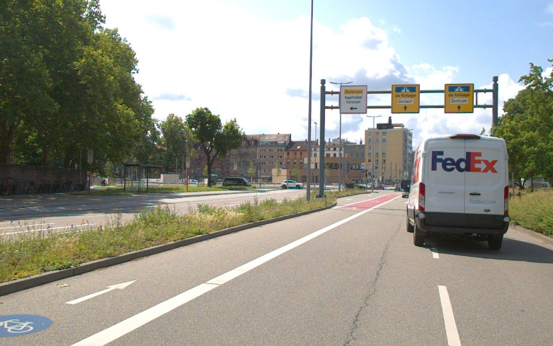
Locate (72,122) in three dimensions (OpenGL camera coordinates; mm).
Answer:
(-16956, 3976, -43960)

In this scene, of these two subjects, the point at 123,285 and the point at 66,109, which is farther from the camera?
the point at 66,109

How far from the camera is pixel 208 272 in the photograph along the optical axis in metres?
8.04

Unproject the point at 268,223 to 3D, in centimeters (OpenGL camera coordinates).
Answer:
(-26, -150, -1622)

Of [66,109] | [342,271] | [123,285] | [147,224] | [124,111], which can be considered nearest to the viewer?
[123,285]

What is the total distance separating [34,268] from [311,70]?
78.4 feet

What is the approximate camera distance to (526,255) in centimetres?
1121

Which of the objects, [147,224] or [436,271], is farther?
[147,224]

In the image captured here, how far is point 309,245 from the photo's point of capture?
11.6m

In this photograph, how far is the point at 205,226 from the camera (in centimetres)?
1276

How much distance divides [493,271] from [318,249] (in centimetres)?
344

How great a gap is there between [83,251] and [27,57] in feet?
76.3

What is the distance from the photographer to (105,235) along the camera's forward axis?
10.1m

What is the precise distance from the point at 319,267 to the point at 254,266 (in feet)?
3.65

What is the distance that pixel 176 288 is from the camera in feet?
22.5

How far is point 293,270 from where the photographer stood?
845 centimetres

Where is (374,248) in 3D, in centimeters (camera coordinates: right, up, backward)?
(217, -158, -1160)

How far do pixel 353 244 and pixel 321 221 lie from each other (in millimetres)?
6340

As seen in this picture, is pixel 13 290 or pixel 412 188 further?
pixel 412 188

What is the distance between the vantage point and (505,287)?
301 inches

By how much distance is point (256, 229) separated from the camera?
571 inches

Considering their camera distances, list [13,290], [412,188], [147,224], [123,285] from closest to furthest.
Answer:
[13,290] < [123,285] < [147,224] < [412,188]

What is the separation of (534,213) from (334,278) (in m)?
11.0
